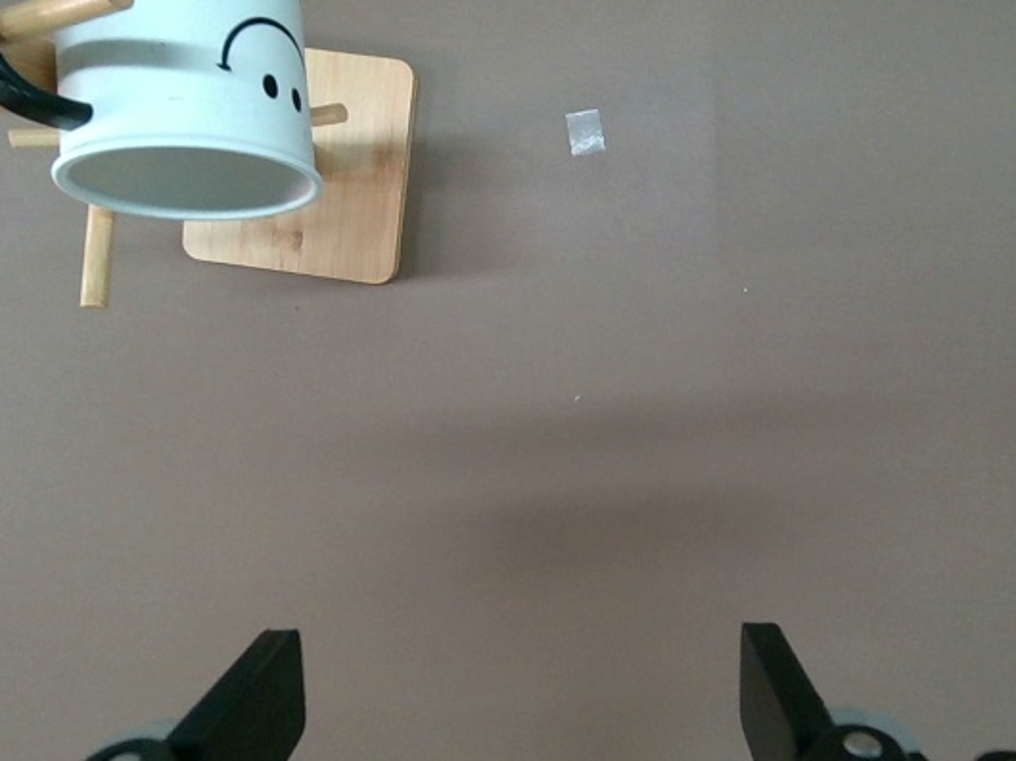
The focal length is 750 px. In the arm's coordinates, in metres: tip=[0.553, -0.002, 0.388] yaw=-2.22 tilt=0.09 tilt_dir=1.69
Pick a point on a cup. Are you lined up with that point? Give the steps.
Cup: at (186, 77)
Spot straight below the gripper: (594, 366)
Error right in the image ≈ -0.129 m
Error up in the image ≈ 0.149 m
Image right, in the arm's axes = (cos(yaw), sin(yaw)) = (cos(-2.22), sin(-2.22)) = (-0.605, -0.797)
Image up, in the arm's axes = (-sin(yaw), cos(yaw)) = (0.797, -0.605)
Move = error right · image right + error up · image up = -0.129 · (-0.605, -0.797) + 0.149 · (0.797, -0.605) = (0.197, 0.013) m
Target = tip + move = (0.553, -0.002) + (0.197, 0.013) = (0.750, 0.011) m
Distance to move = √(0.197² + 0.013²) = 0.197 m
Lined up (within 0.02 m)? 0.197 ≥ 0.02, so no
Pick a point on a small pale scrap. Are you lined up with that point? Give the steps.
Small pale scrap: at (583, 133)
Spot straight below the gripper: (594, 366)
Error right in the image ≈ -0.005 m
Error up in the image ≈ 0.169 m
Image right, in the arm's axes = (cos(yaw), sin(yaw)) = (cos(-2.22), sin(-2.22)) = (-0.605, -0.797)
Image up, in the arm's axes = (-sin(yaw), cos(yaw)) = (0.797, -0.605)
Move = error right · image right + error up · image up = -0.005 · (-0.605, -0.797) + 0.169 · (0.797, -0.605) = (0.138, -0.098) m
Target = tip + move = (0.553, -0.002) + (0.138, -0.098) = (0.691, -0.100) m
Distance to move = √(0.138² + (-0.098)²) = 0.169 m
Lined up (within 0.02 m)? 0.169 ≥ 0.02, so no
